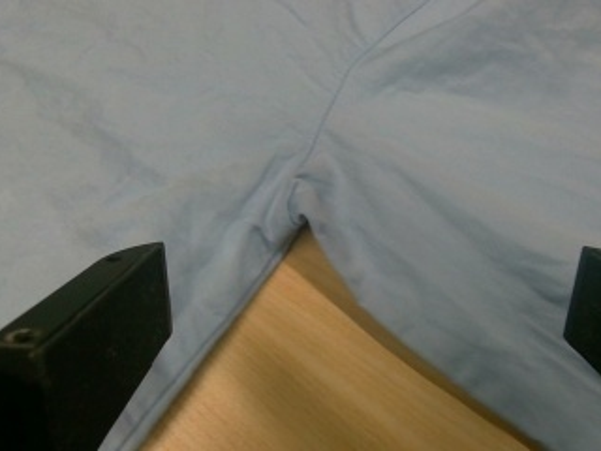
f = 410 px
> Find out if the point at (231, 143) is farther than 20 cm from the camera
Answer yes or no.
no
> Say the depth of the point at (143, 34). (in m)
0.180 m
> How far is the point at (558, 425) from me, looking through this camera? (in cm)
10.0 cm
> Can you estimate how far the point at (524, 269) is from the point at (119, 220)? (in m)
0.130 m
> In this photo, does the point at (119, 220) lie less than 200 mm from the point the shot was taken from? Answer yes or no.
yes
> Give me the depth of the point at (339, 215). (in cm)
13.2 cm
